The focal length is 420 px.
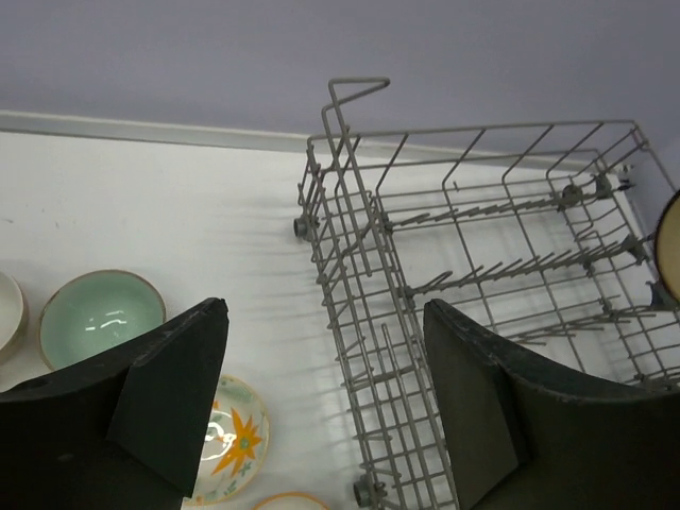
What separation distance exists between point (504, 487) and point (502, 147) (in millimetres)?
721

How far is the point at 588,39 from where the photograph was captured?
0.52 m

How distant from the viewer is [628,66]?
569mm

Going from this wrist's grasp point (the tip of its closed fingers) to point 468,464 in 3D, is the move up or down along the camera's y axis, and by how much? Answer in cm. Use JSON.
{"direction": "down", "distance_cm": 3.2}

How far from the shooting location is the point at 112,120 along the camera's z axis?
583mm

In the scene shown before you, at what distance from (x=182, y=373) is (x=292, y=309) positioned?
0.43 meters

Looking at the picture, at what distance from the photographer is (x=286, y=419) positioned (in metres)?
0.48

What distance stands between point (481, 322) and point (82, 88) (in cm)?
61.5

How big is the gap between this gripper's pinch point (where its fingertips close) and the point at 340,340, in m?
0.38

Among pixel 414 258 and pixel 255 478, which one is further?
pixel 414 258

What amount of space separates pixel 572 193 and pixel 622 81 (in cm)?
18.3

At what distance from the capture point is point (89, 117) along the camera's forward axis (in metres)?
0.58

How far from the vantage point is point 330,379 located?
1.675 feet

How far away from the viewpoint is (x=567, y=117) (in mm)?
656

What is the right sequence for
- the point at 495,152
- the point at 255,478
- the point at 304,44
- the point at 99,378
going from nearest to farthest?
the point at 99,378
the point at 255,478
the point at 304,44
the point at 495,152

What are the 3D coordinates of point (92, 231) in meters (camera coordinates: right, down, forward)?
(-0.315, -0.038, 0.519)

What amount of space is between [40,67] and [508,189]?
674mm

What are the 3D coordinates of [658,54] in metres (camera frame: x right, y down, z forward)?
(0.423, -0.277, 0.553)

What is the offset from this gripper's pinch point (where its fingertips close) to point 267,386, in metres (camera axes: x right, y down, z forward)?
(-0.084, 0.132, 0.341)

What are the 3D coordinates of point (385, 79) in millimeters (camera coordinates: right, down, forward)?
(55, -237, 540)

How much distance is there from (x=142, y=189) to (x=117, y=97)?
0.13m

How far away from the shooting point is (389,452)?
45.3 centimetres

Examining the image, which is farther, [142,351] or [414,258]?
[414,258]

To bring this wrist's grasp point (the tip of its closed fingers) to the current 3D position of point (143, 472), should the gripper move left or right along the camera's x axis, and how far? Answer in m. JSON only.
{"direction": "left", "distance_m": 0.037}

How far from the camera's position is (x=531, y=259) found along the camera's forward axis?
0.62 meters

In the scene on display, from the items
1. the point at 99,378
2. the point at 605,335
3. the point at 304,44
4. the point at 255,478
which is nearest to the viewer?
the point at 99,378

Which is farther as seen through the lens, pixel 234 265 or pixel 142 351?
pixel 234 265
